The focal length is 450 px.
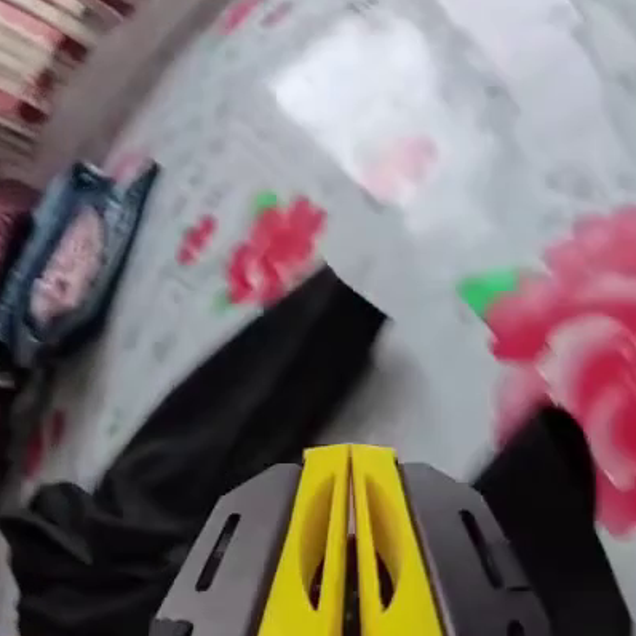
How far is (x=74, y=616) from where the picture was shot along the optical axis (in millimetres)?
419

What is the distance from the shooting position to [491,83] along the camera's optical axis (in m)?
0.405

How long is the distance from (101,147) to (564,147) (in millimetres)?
1737

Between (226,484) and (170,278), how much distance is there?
37.9 centimetres

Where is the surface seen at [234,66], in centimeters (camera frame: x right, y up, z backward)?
(-17.7, 55.7, -93.5)

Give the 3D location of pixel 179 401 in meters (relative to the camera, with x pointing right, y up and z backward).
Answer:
(-0.143, -0.081, -0.446)

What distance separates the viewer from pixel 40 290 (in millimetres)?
674

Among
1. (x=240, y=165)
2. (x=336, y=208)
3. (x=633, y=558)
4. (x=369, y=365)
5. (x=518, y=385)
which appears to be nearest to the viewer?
(x=633, y=558)

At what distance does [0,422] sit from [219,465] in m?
0.803

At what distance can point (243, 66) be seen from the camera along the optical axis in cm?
89.5

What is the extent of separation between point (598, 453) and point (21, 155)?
7.382ft

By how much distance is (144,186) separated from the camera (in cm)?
88.9

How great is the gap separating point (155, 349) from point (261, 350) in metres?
0.290

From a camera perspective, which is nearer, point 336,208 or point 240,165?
point 336,208

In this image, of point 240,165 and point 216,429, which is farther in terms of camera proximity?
point 240,165

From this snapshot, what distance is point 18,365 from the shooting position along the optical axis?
0.729 metres

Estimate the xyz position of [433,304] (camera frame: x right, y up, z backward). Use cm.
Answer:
(8.5, 1.2, -33.3)

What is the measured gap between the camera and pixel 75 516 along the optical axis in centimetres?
49.8

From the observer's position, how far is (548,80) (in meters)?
0.362

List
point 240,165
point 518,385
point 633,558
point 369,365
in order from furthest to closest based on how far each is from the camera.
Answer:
point 240,165
point 369,365
point 518,385
point 633,558

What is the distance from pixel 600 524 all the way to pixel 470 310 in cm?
16.6

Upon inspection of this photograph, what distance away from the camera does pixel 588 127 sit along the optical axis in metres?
0.314

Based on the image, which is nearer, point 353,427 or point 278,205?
point 353,427
